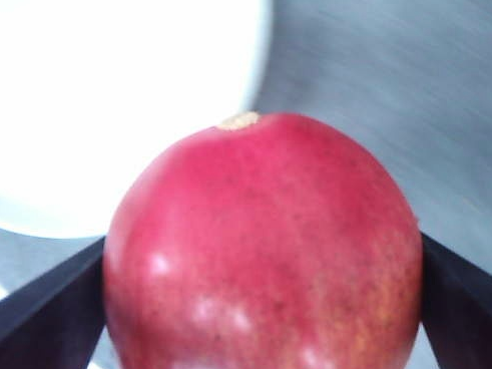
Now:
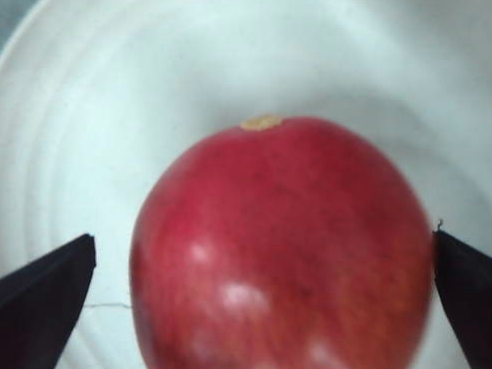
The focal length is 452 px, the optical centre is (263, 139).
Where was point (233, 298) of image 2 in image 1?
moved
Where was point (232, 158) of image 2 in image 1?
moved
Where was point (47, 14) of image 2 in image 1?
out of view
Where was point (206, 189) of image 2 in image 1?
moved
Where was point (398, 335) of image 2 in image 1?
moved
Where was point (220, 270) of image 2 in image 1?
moved
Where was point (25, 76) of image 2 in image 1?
out of view
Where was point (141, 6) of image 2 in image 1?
out of view
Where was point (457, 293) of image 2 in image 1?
on the gripper
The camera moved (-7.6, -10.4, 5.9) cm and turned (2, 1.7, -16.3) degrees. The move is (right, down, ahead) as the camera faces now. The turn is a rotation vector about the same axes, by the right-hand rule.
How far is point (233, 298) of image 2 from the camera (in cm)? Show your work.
Same point in image 1: it moved, so can't triangulate
Estimated depth ~ 8.7 cm
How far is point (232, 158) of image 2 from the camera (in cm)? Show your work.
Same point in image 1: it moved, so can't triangulate
Estimated depth ~ 10.1 cm
